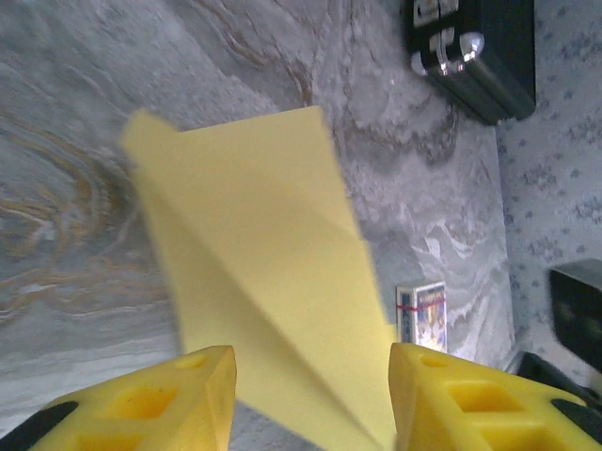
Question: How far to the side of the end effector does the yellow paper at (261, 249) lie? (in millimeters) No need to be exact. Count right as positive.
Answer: -19

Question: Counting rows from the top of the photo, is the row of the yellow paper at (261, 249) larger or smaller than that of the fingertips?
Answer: smaller

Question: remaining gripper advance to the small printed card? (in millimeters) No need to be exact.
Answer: 197

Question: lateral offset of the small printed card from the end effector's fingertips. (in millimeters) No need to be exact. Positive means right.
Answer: +98

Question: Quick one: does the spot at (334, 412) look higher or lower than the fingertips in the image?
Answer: lower

